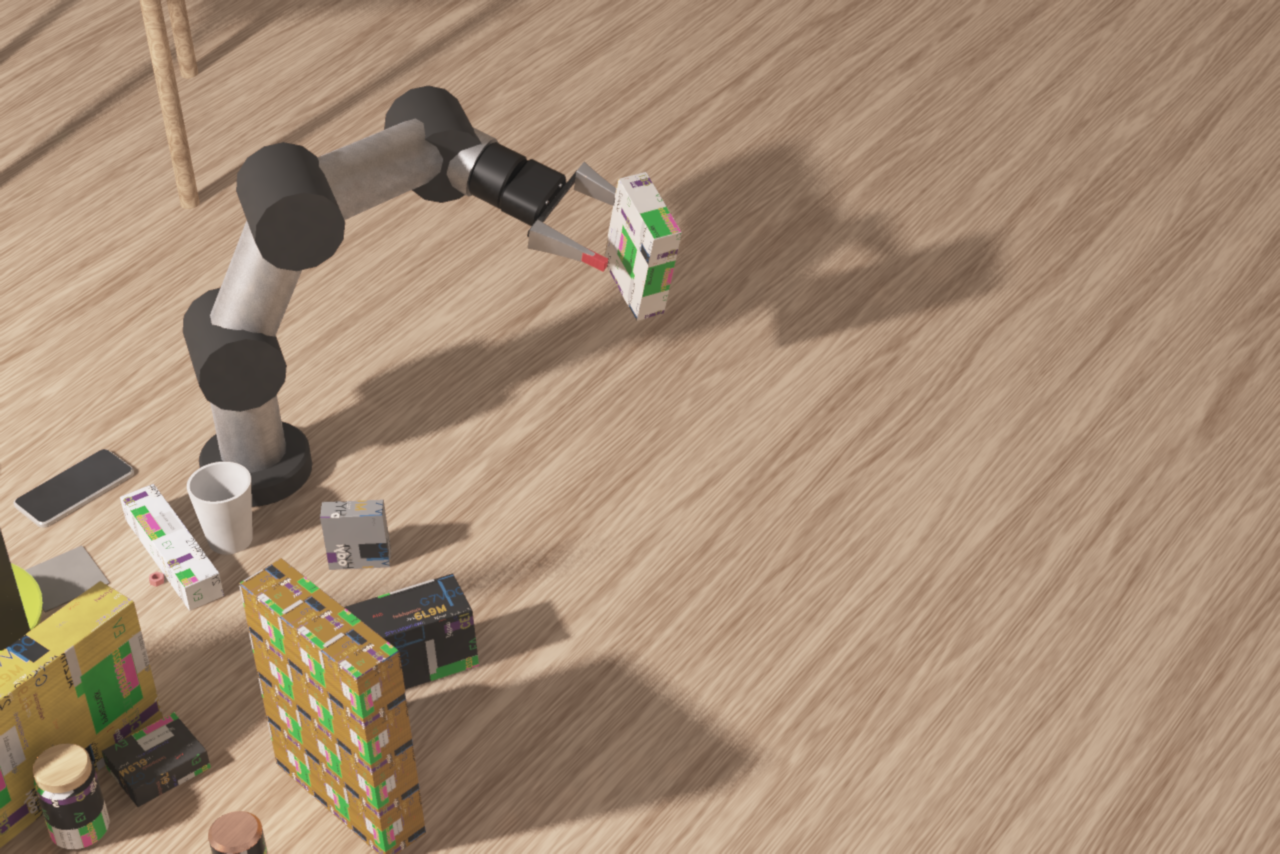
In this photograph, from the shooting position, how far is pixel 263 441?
272.3cm

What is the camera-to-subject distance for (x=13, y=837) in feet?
7.716

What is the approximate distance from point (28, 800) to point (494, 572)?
59.9 centimetres

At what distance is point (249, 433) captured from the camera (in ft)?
8.884

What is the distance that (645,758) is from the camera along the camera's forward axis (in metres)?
2.407

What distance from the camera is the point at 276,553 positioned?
268.2 centimetres

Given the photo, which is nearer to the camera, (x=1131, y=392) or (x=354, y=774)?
(x=354, y=774)

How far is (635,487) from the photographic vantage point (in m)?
2.751

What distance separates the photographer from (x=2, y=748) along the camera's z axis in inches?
89.97

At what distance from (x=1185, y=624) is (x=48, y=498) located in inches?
54.36

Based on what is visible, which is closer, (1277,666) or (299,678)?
(299,678)

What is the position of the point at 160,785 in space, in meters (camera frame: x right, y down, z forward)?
(-0.513, 0.384, 2.383)

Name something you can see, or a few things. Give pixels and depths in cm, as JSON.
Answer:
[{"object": "phone", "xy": [73, 488], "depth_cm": 277.6}, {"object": "tile", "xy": [65, 577], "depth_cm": 265.9}]

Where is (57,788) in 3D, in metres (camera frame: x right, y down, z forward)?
(-0.595, 0.369, 2.274)

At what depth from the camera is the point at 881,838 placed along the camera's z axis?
2.310 metres

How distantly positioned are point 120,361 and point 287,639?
2.930 feet

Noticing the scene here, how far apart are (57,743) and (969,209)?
4.987 ft

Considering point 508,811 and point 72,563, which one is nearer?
point 508,811
